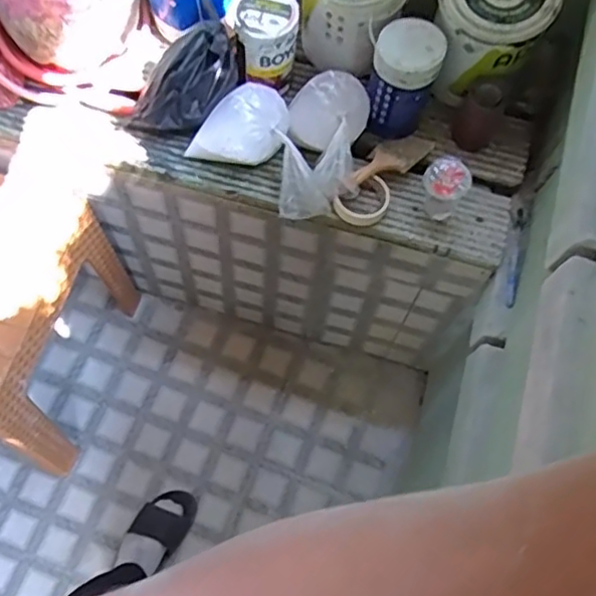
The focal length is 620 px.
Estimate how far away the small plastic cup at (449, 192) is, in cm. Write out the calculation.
Edge pixels: (443, 156), (442, 221)
True size ≈ 10.7 cm
Apparent size = √((443 - 442)² + (221 - 156)²) = 65 px
Distance from the camera = focal length · true size / apparent size = 620 · 10.7 / 65 = 102.1 cm
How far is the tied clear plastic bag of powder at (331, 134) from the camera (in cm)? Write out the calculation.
Edge pixels: (337, 71), (302, 220)
True size ≈ 25.5 cm
Apparent size = √((337 - 302)² + (220 - 71)²) = 153 px
Distance from the camera = focal length · true size / apparent size = 620 · 25.5 / 153 = 103.3 cm
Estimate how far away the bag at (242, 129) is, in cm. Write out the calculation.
Edge pixels: (198, 130), (287, 130)
True size ≈ 15.0 cm
Apparent size = 287 - 198 = 89 px
Distance from the camera = focal length · true size / apparent size = 620 · 15.0 / 89 = 104.5 cm
